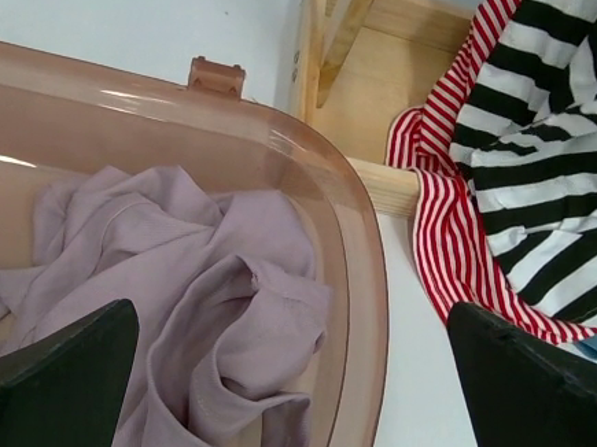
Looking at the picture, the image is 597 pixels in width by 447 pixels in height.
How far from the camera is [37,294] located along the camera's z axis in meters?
0.349

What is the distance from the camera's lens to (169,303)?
319 millimetres

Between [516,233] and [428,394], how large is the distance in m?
0.150

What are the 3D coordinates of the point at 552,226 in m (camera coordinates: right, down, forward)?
(0.213, 0.003, 0.445)

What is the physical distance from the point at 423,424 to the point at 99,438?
0.345 m

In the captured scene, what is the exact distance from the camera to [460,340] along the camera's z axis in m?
0.140

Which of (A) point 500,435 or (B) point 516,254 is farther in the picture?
(B) point 516,254

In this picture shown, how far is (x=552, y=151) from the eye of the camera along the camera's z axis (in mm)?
450

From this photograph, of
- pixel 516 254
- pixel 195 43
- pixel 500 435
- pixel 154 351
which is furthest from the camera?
pixel 195 43

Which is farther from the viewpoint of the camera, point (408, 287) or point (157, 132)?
point (408, 287)

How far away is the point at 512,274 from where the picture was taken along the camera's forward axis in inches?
17.54

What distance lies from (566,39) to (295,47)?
0.247m

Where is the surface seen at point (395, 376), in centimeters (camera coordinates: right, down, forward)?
(7.8, 12.3, 42.4)

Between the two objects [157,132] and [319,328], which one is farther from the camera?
[157,132]

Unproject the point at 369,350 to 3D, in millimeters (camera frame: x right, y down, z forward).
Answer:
(43, 77, 319)

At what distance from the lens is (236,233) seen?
333 mm

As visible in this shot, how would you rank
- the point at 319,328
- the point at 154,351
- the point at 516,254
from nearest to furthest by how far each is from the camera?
the point at 154,351
the point at 319,328
the point at 516,254

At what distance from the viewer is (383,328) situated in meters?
0.323

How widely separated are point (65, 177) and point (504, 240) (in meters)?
0.354

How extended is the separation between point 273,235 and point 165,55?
0.819ft

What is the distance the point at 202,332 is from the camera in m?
0.327

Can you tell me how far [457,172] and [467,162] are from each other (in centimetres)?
1.5

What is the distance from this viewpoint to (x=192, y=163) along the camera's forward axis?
387 mm
